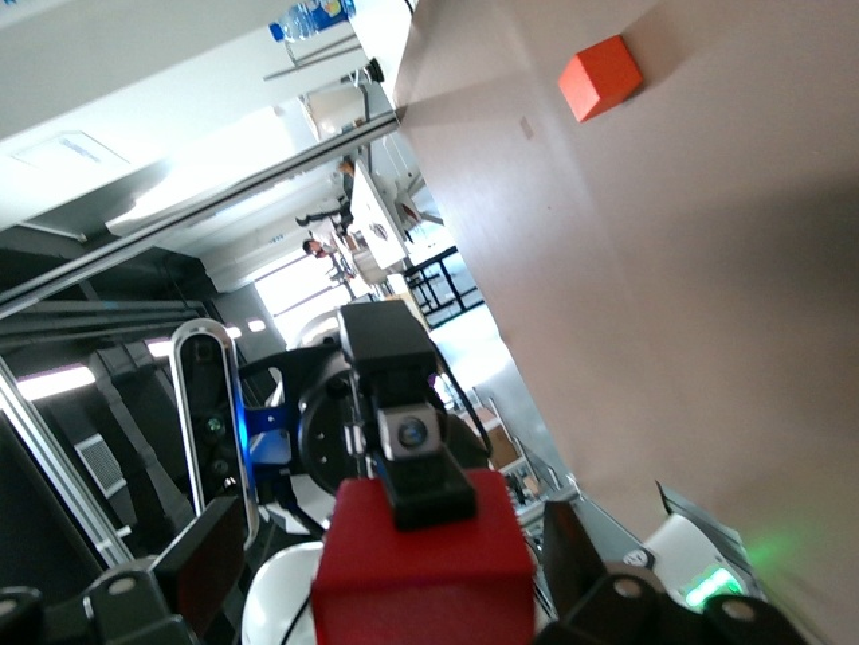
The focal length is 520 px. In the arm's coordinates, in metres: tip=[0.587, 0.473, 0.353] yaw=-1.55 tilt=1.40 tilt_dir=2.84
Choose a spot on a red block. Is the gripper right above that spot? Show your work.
Red block: pixel (423, 565)
Spot straight below the gripper: (453, 482)
Error right in the image: about 0.012 m (measured parallel to the ground, though from here the point appears left of the landing spot)
Error up in the image: about 0.024 m (measured parallel to the ground, though from here the point appears below the landing spot)
Image right, in the arm's axes = (cos(yaw), sin(yaw)) = (cos(-1.55), sin(-1.55)) = (0.021, -1.000)
Image up, in the arm's axes = (-sin(yaw), cos(yaw)) = (1.000, 0.021)
Move = error right * image right + error up * image up = 0.012 * (0.021, -1.000) + 0.024 * (1.000, 0.021) = (0.024, -0.011) m
New position = tip + move = (0.587, 0.473) + (0.024, -0.011) = (0.611, 0.462) m
Distance to move = sqrt(0.024^2 + (-0.011)^2) = 0.026 m
Lined up (within 0.02 m)? 0.026 >= 0.02, so no
